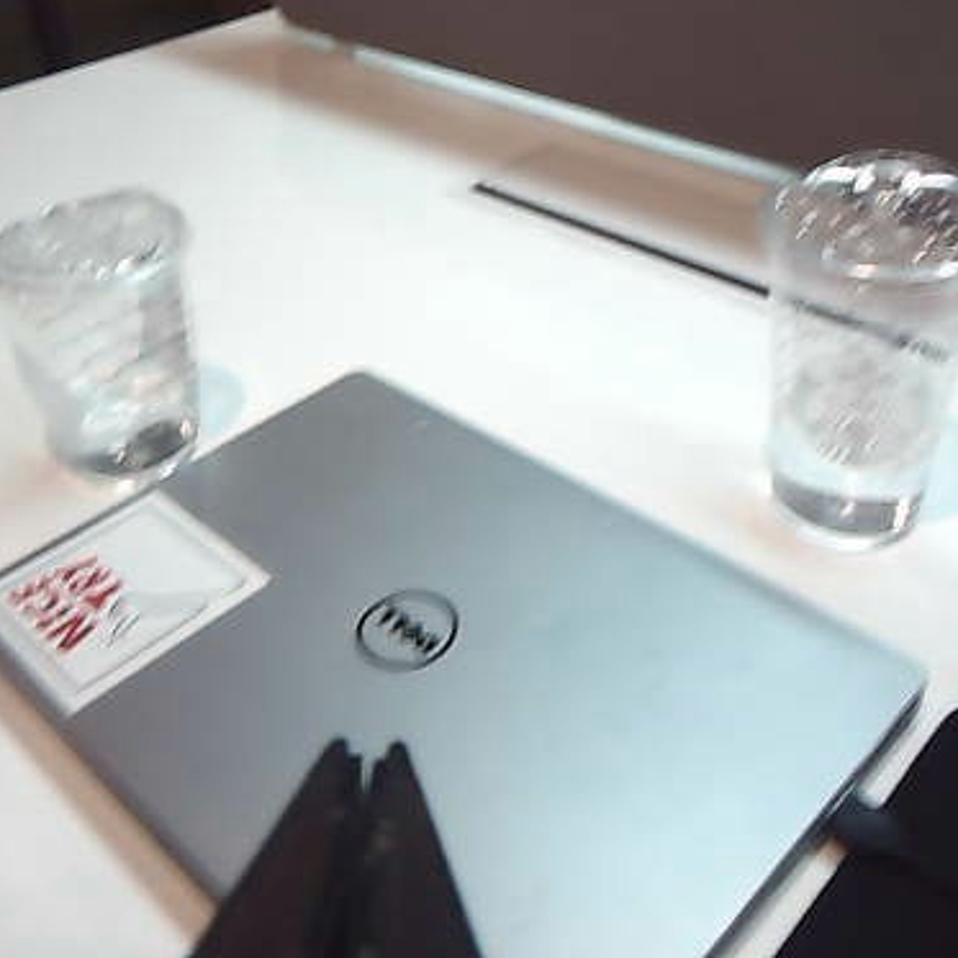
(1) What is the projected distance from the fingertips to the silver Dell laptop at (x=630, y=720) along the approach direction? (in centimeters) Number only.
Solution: 22.2
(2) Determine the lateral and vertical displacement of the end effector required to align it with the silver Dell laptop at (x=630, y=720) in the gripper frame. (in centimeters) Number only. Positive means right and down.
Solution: 5.7, 25.1
